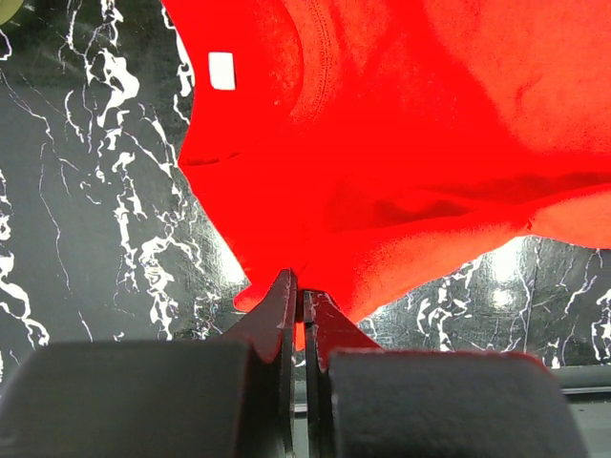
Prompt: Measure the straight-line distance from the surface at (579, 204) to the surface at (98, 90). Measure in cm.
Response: 37 cm

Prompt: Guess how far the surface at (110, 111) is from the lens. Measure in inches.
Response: 12 in

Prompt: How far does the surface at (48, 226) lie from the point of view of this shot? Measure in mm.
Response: 324 mm

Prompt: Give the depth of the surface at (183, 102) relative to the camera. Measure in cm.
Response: 30 cm

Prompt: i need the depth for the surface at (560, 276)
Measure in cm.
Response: 34 cm

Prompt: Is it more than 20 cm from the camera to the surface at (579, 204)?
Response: Yes

